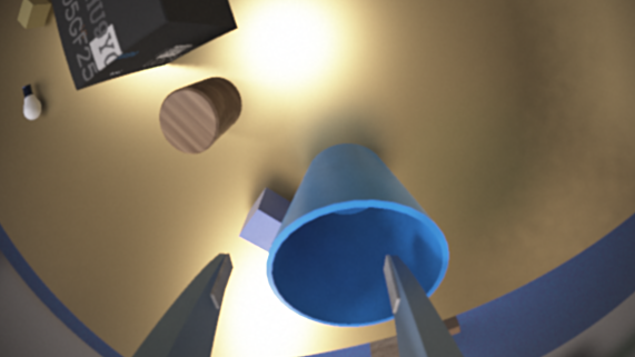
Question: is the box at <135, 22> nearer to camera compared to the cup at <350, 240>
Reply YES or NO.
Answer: YES.

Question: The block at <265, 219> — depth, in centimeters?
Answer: Close to 18.7 cm.

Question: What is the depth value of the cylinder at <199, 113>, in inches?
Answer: Close to 5.4 in.

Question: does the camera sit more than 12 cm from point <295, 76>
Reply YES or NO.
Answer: YES.

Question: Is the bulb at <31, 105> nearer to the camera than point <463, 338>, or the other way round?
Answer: That would be the bulb at <31, 105>.

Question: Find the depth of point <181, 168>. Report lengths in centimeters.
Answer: Somewhere near 20.6 cm.

